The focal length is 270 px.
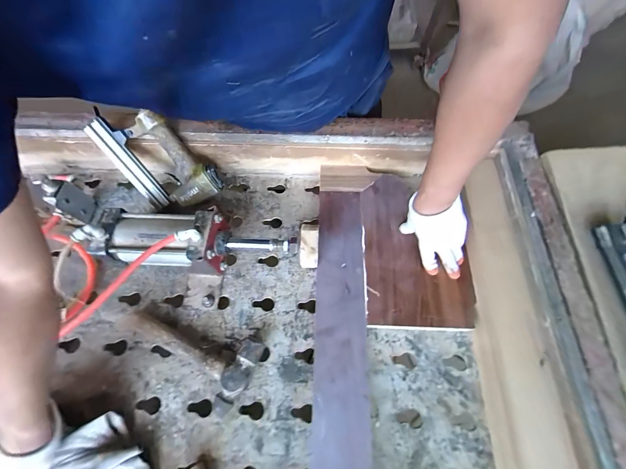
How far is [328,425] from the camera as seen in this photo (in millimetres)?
411

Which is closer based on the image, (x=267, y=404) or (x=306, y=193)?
(x=267, y=404)

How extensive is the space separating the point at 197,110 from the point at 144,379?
461mm

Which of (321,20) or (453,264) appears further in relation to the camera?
(453,264)

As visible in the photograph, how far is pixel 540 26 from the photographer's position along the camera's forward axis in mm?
221

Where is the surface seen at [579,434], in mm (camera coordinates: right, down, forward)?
(357, 269, 366)

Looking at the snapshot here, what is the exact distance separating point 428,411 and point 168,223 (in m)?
0.559

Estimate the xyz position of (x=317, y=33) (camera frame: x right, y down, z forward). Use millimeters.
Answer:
(4, -177, 241)

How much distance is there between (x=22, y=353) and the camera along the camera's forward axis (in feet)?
0.920

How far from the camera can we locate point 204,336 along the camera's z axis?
1.697ft

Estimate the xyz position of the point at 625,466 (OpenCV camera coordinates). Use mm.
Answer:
(382, 284, 334)

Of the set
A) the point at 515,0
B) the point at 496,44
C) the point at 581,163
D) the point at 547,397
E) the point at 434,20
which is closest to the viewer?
the point at 515,0

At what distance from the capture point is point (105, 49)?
0.620 feet

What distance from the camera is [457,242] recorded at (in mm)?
485

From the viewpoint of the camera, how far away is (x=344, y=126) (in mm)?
555

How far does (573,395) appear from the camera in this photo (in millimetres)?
380

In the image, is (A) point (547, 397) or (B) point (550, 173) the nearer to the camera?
(A) point (547, 397)

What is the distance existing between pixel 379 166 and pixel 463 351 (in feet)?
1.315

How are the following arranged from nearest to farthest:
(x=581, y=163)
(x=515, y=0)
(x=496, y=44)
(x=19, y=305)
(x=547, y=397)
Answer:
(x=515, y=0) → (x=496, y=44) → (x=19, y=305) → (x=547, y=397) → (x=581, y=163)

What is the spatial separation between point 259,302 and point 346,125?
15.59 inches

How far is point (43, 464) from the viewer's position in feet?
1.287

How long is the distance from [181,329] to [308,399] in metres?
0.266

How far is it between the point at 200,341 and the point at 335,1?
21.19 inches
